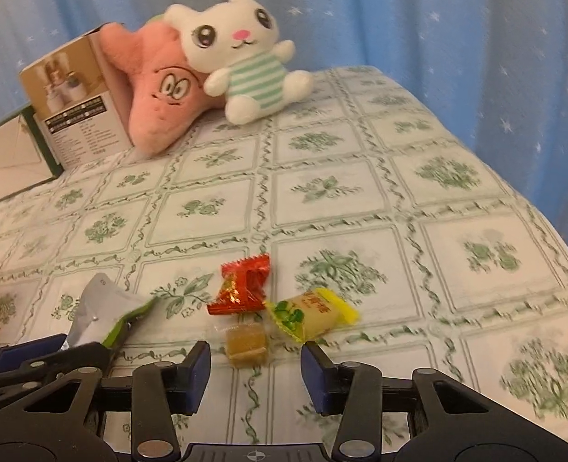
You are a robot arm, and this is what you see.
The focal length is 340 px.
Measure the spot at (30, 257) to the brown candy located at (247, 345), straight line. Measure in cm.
27.9

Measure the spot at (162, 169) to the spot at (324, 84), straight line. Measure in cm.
27.5

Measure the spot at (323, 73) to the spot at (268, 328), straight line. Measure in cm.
47.1

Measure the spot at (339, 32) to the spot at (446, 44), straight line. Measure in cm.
20.5

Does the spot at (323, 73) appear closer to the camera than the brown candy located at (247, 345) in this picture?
No

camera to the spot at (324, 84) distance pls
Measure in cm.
48.1

